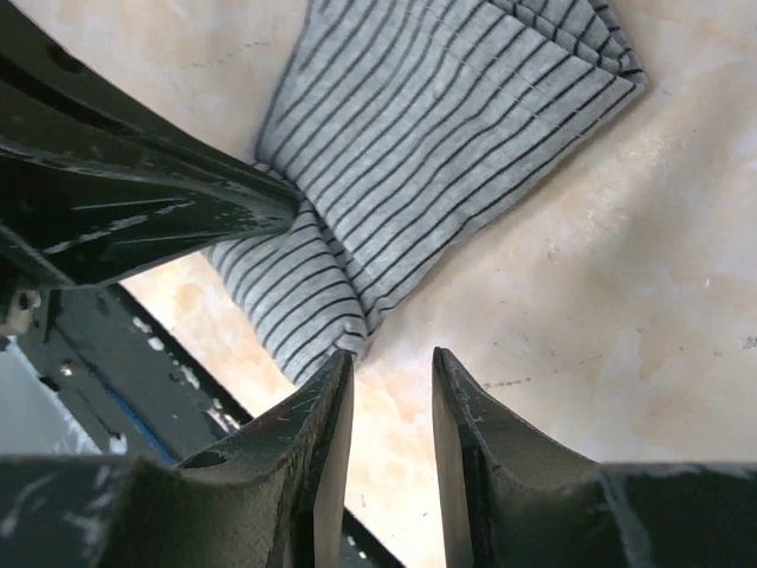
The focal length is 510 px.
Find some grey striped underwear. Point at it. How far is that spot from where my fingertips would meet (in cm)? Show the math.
Where the fingertips would meet: at (393, 358), depth ≈ 14.9 cm
Grey striped underwear: at (442, 94), depth ≈ 15.1 cm
Forward = object depth - fingertip depth = 15.1 - 14.9 = 0.2 cm
Right of the fingertips ≈ 1.4 cm
Down from the fingertips ≈ -7.8 cm
Total distance = √(forward² + right² + down²) = √(0.2² + 1.4² + (-7.8)²) = 7.9 cm
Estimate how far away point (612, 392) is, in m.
0.154
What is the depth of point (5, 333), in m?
0.163
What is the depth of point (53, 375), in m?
0.356
